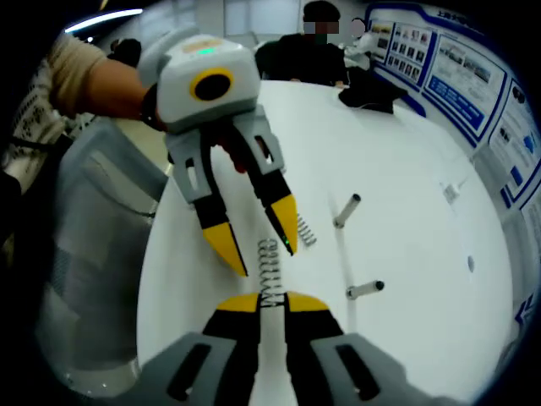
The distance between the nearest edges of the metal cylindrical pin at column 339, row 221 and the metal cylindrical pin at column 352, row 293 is 3 inches.
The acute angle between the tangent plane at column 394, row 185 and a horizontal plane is 0°.
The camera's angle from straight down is 34°.
